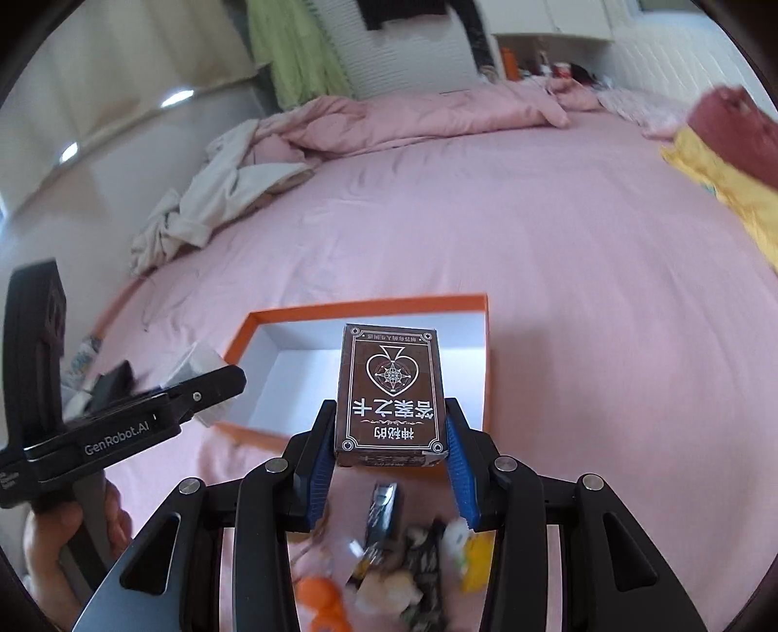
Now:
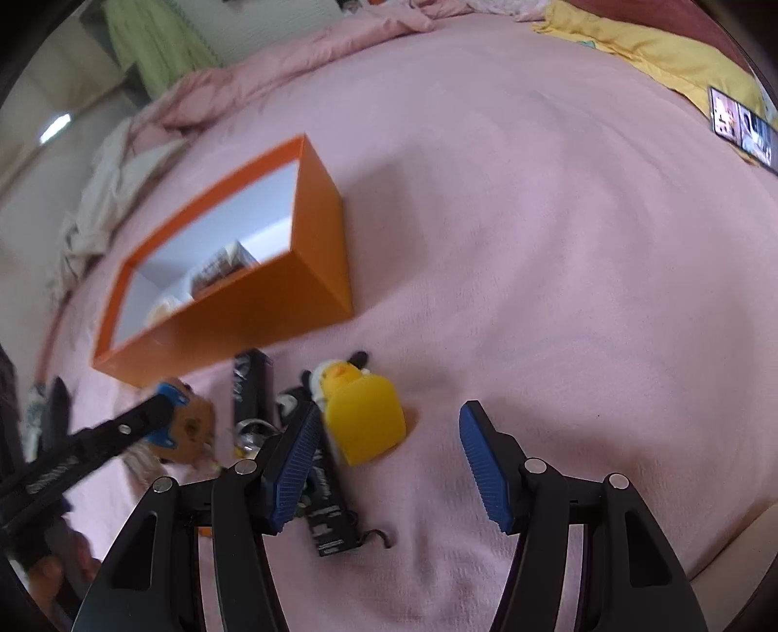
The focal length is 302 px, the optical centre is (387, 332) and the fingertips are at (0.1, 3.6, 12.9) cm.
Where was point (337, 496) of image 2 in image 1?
[438, 607]
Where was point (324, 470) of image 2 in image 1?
[437, 591]
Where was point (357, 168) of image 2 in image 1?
[509, 321]
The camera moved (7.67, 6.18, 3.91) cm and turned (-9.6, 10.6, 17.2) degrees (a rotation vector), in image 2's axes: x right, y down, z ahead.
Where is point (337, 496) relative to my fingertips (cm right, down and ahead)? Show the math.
In image 1: (438, 607)
Lens distortion: too large to triangulate
Estimated depth ≈ 12.0 cm
Right of the camera ≈ -2.3 cm
Down from the camera ≈ 7.4 cm
From the fingertips = (right, down, depth) - fingertips = (-2.3, 7.4, 12.0) - (0.1, 3.6, 12.9) = (-2.4, 3.8, -0.9) cm
Is that point where the fingertips would close? no
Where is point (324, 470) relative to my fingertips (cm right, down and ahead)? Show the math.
In image 1: (437, 591)
Lens distortion: too large to triangulate
Estimated depth ≈ 12.7 cm
Right of the camera ≈ -2.9 cm
Down from the camera ≈ 6.4 cm
From the fingertips = (right, down, depth) - fingertips = (-2.9, 6.4, 12.7) - (0.1, 3.6, 12.9) = (-3.0, 2.8, -0.2) cm
Is that point where the fingertips would close? no
